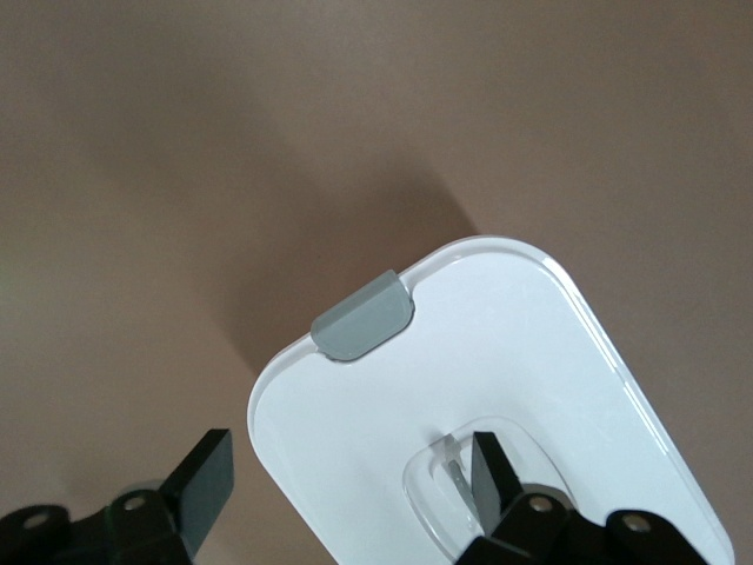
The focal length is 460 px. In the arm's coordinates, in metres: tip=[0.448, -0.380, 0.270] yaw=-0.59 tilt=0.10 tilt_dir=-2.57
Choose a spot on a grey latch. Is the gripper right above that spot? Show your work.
Grey latch: at (378, 311)
Spot straight below the gripper: (371, 354)
Offset right in the picture ~ 0.005 m
Offset up in the picture ~ 0.027 m
Picture right, in the arm's axes = (cos(yaw), sin(yaw)) = (cos(-0.59), sin(-0.59)) = (0.831, -0.556)
Picture up, in the arm's axes = (-sin(yaw), cos(yaw)) = (0.556, 0.831)
Move = offset right * picture right + offset up * picture up = 0.005 * (0.831, -0.556) + 0.027 * (0.556, 0.831) = (0.019, 0.020) m
Target = tip + move = (0.448, -0.380) + (0.019, 0.020) = (0.467, -0.360) m
Length of the move = sqrt(0.019**2 + 0.020**2) = 0.028 m
Lined up (within 0.02 m)? 0.028 >= 0.02, so no
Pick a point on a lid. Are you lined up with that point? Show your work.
Lid: at (502, 352)
Spot straight below the gripper: (371, 354)
Offset right in the picture ~ 0.080 m
Offset up in the picture ~ -0.001 m
Picture right, in the arm's axes = (cos(yaw), sin(yaw)) = (cos(-0.59), sin(-0.59)) = (0.831, -0.556)
Picture up, in the arm's axes = (-sin(yaw), cos(yaw)) = (0.556, 0.831)
Move = offset right * picture right + offset up * picture up = 0.080 * (0.831, -0.556) + (-0.001) * (0.556, 0.831) = (0.066, -0.045) m
Target = tip + move = (0.448, -0.380) + (0.066, -0.045) = (0.514, -0.425) m
Length of the move = sqrt(0.066**2 + (-0.045)**2) = 0.080 m
Lined up (within 0.02 m)? 0.080 >= 0.02, so no
